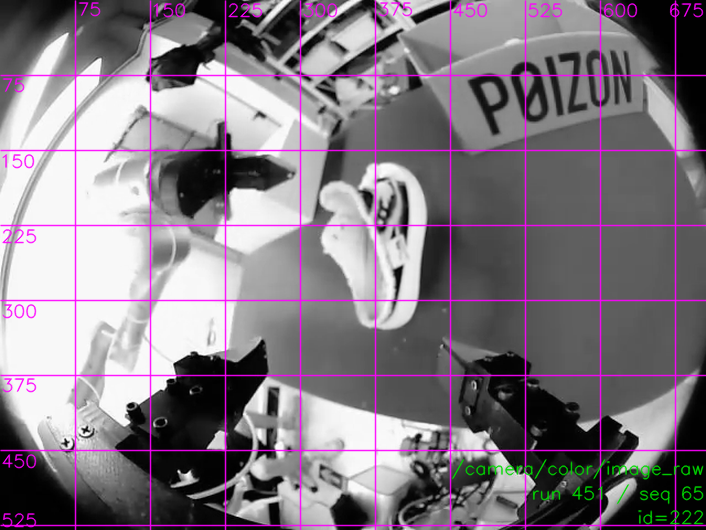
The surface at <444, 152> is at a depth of 0.342 m.
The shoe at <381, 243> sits 0.264 m from the camera.
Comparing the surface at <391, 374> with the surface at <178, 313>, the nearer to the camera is the surface at <391, 374>.
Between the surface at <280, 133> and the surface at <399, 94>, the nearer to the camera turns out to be the surface at <280, 133>.
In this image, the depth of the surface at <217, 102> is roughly 1.446 m.
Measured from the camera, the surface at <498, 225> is 0.251 m away.
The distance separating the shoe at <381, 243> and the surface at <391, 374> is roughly 0.176 m.
